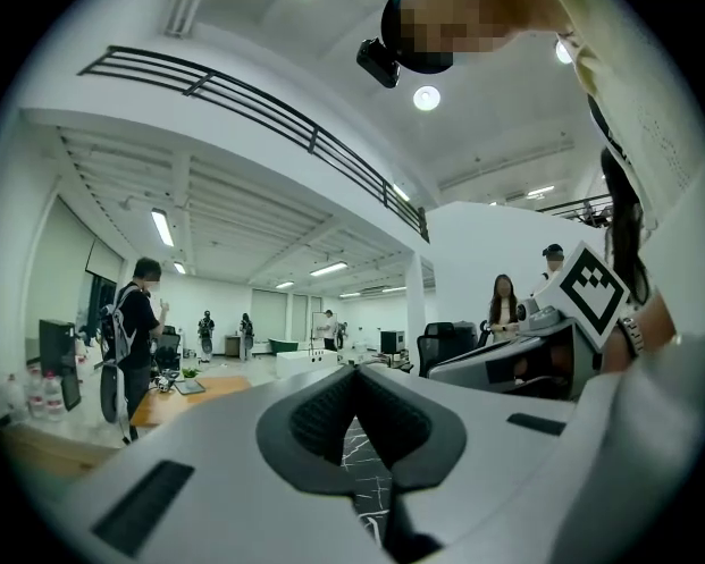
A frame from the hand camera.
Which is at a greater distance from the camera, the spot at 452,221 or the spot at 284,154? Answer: The spot at 452,221.
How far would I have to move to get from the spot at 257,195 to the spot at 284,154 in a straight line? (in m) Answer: Approximately 0.70 metres.
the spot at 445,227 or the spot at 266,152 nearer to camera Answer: The spot at 266,152.
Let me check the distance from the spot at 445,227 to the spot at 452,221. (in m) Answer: Approximately 0.22 metres.
